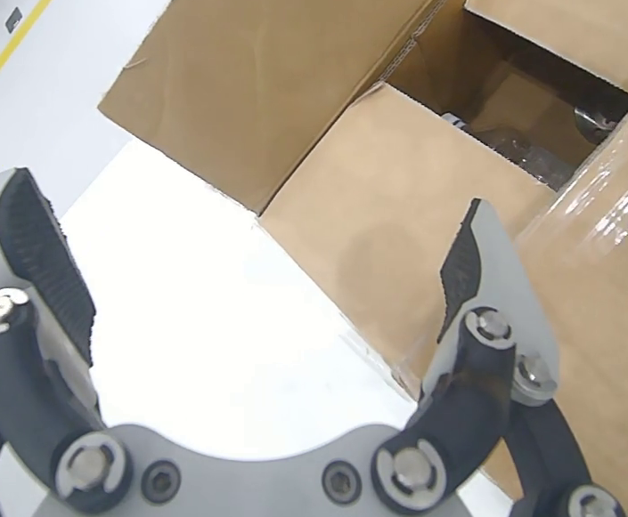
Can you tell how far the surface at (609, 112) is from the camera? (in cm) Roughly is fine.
32 cm.
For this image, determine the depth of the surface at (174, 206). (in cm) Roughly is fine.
47 cm.
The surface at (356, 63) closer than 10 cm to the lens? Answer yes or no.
No.
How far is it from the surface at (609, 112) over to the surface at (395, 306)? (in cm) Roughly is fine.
22 cm.
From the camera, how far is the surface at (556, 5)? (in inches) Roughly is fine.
10 in.
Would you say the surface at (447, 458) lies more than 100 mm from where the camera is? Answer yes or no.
No.
